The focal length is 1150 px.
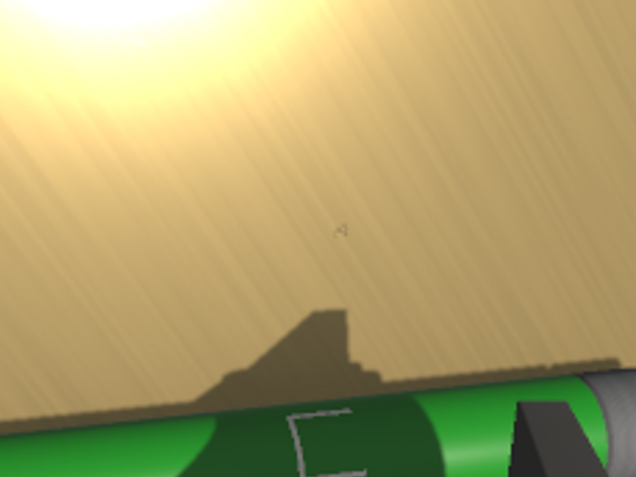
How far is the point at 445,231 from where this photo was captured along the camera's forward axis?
167mm

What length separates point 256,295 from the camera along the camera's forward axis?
6.29 inches

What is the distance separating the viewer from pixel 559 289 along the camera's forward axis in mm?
176

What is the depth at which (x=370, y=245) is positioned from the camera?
0.16 meters

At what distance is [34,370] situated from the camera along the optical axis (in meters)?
0.15

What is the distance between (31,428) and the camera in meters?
0.15

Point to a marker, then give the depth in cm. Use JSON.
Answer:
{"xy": [245, 470], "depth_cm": 14.9}

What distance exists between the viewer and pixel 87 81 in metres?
0.14
